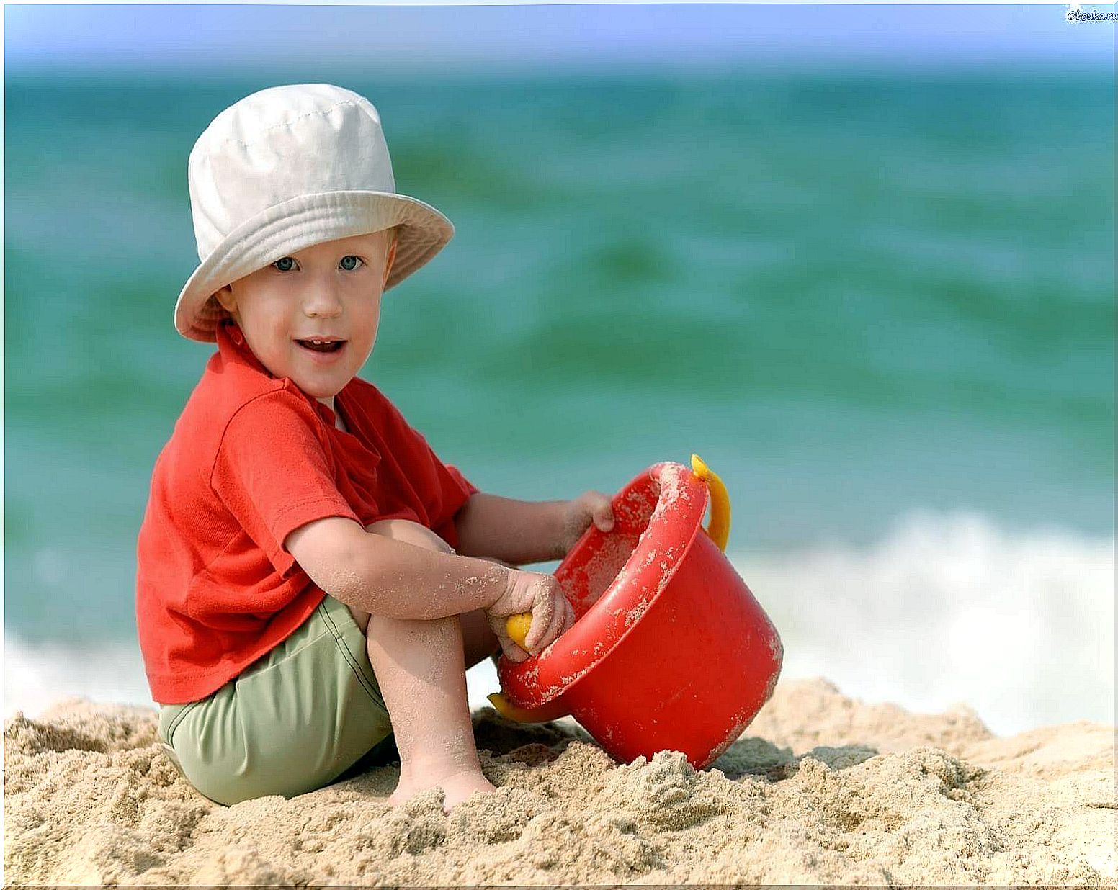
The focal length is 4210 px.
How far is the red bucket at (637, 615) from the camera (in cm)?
345.3
